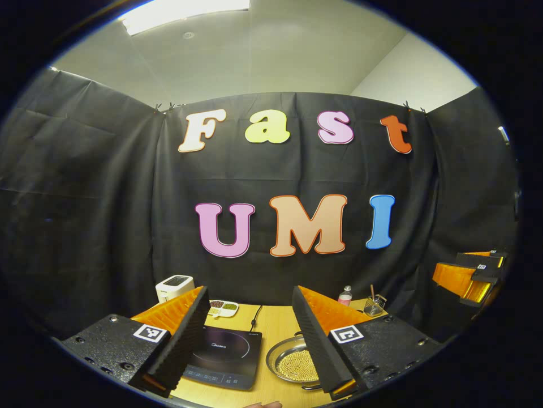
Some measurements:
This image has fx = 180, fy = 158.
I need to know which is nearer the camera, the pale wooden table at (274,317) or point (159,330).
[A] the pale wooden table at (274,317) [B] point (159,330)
B

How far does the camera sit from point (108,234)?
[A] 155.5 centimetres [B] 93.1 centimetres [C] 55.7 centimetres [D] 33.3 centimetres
C

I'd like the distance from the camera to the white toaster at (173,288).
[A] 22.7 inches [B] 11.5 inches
A

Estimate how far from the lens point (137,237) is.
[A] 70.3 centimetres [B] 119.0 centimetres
A

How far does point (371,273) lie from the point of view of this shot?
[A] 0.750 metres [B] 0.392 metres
A

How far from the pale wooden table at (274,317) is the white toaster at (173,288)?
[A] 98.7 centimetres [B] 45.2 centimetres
B

